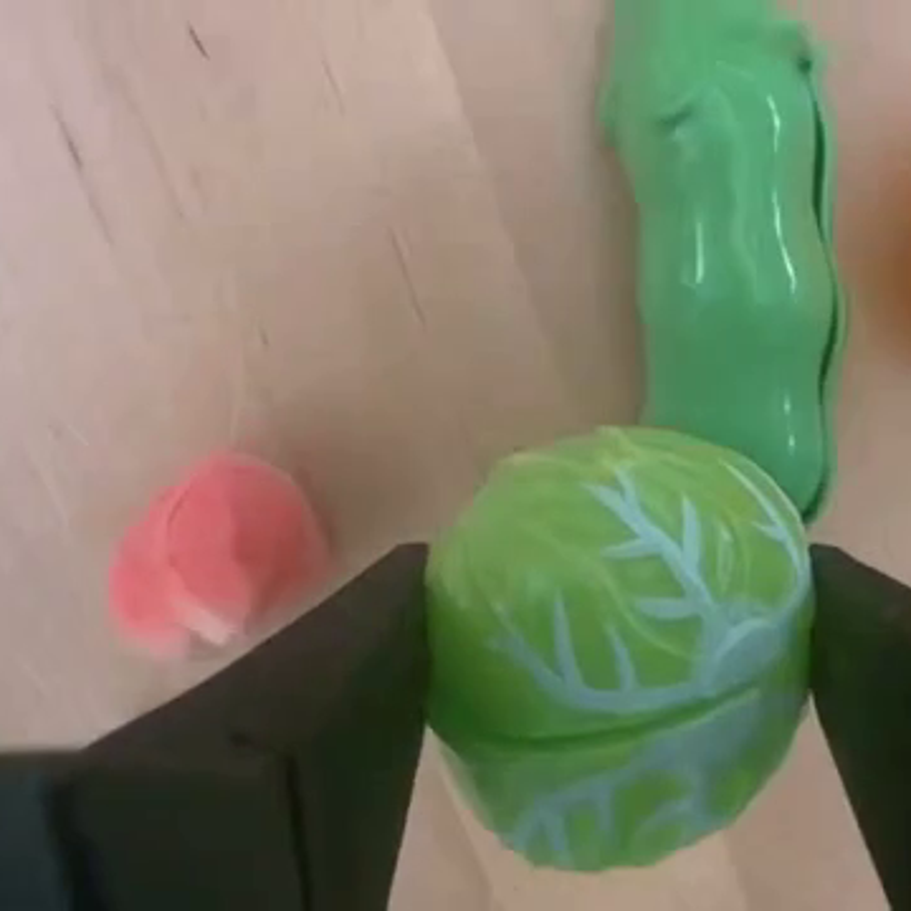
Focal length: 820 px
Prompt: how far away is the small round green cabbage from the camera in this shot
I need it in inches.
Response: The depth of the small round green cabbage is 3.4 inches.

Prompt: Before I do anything, I need to know how wide the pink fruit is. I need it in inches.
Response: The span of the pink fruit from edge to edge is 1.0 inches.

Prompt: So how far away from us is the green pea pod in this picture in inches?
Response: From the viewpoint of this photo, the green pea pod is 4.5 inches away.

